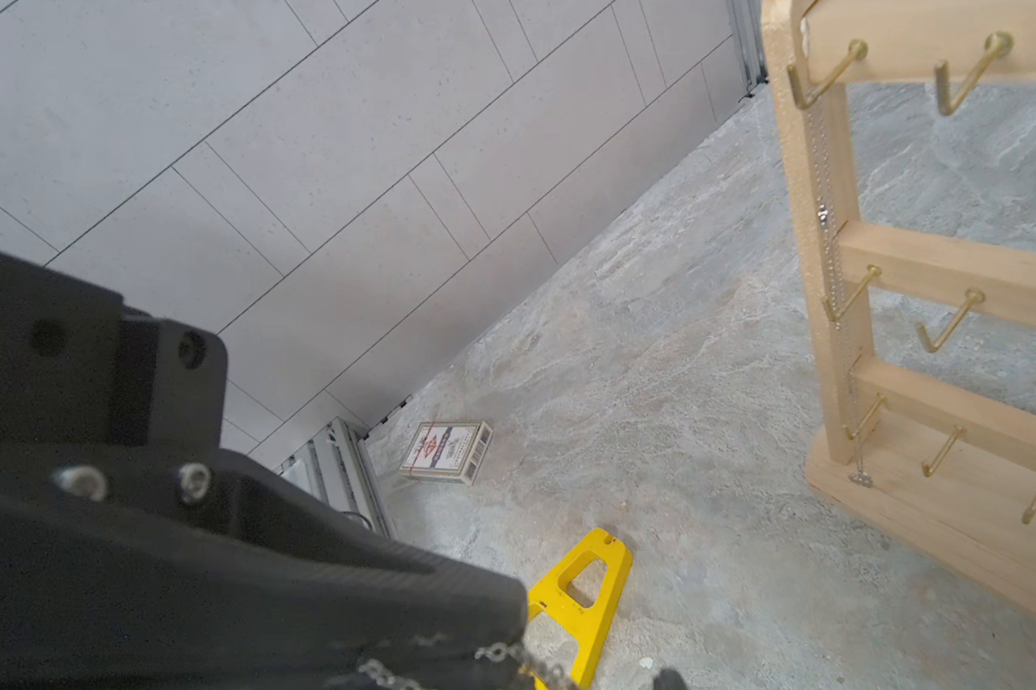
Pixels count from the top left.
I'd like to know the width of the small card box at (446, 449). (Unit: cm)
6.2 cm
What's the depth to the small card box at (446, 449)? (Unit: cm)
56.1 cm
